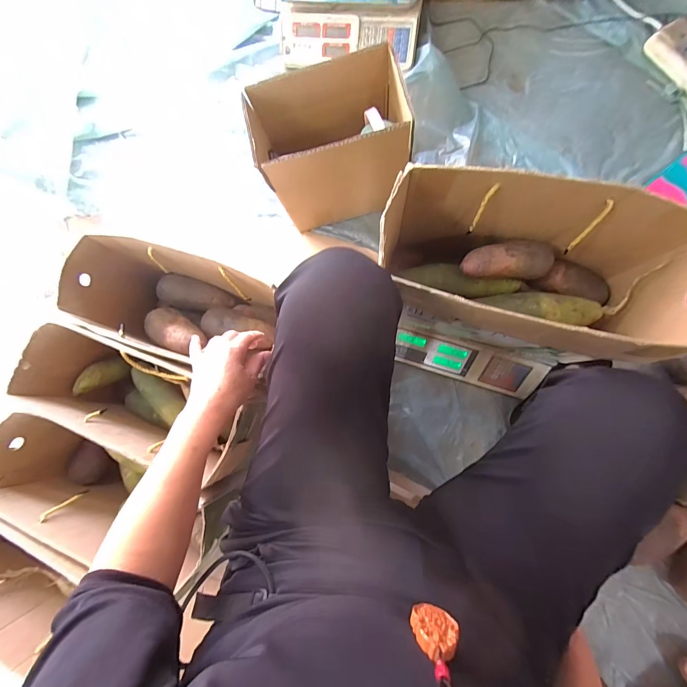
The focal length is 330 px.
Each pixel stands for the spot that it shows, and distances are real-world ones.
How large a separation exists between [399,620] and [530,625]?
156mm

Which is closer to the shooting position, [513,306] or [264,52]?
[513,306]

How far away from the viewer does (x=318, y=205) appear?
27.27 inches

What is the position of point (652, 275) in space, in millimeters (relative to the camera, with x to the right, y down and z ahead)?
(416, -92, 451)

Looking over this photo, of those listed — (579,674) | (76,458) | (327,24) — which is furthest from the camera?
(327,24)

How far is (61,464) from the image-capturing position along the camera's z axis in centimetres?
65.6

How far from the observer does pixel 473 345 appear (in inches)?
25.61

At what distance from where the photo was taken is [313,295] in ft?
1.056

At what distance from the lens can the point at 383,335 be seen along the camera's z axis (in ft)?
1.155

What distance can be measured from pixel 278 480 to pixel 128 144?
1012 mm

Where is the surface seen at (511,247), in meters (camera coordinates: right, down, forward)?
(0.243, -0.139, 0.486)

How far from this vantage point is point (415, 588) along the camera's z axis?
0.972 ft

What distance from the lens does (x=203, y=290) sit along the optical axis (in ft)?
2.256

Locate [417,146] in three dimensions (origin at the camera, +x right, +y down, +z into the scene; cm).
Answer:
(17.4, -46.3, 78.6)

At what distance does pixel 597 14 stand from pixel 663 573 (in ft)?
3.998

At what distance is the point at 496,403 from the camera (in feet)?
2.296

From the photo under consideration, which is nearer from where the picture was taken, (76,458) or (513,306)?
(513,306)

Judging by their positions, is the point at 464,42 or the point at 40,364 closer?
the point at 40,364

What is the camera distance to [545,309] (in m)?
0.483

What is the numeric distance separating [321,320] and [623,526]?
319 millimetres

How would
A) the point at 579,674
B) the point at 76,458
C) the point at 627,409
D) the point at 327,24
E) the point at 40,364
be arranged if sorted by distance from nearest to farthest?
the point at 627,409
the point at 579,674
the point at 40,364
the point at 76,458
the point at 327,24

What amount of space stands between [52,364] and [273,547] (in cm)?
51.6

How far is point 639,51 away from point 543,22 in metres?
0.221
